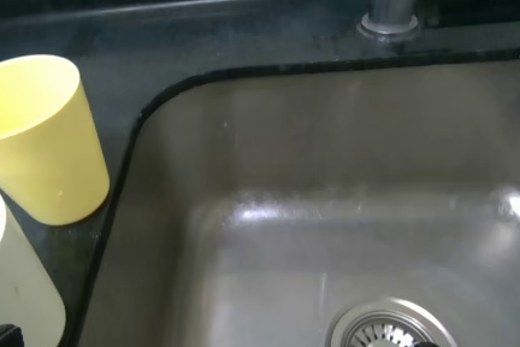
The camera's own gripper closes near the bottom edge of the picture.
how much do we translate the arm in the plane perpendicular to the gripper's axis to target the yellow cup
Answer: 5.2 in to the left and 0.5 in up
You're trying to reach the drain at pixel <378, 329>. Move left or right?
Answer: right
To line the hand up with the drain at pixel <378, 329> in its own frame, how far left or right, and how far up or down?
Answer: 6.2 in to the right and 8.1 in down
